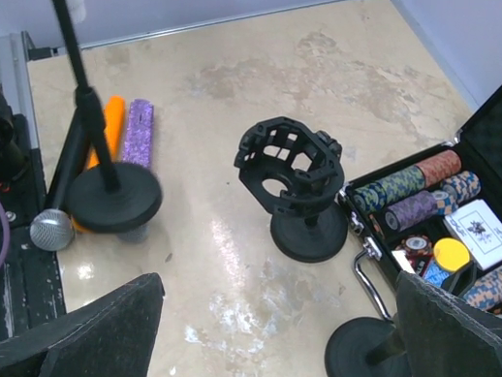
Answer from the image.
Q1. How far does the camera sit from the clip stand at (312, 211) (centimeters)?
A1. Maybe 40.9 cm.

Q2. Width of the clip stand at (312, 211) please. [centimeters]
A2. Close to 8.6 cm.

